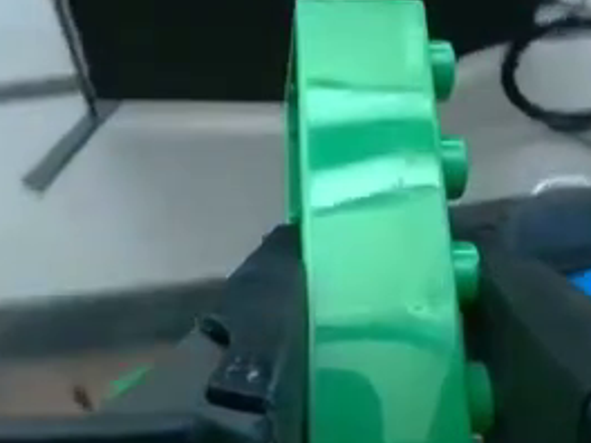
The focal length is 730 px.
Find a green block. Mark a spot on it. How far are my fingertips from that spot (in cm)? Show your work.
Where the fingertips would meet: at (370, 276), depth ≈ 11.0 cm
Green block: at (363, 256), depth ≈ 9.3 cm
Forward = object depth − fingertip depth = 9.3 − 11.0 = -1.7 cm
Right of the fingertips ≈ -0.2 cm
Down from the fingertips ≈ -0.5 cm
Distance = √(forward² + right² + down²) = √((-1.7)² + (-0.2)² + (-0.5)²) = 1.8 cm
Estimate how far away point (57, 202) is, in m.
1.471
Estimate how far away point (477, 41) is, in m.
1.596
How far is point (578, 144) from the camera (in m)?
1.509
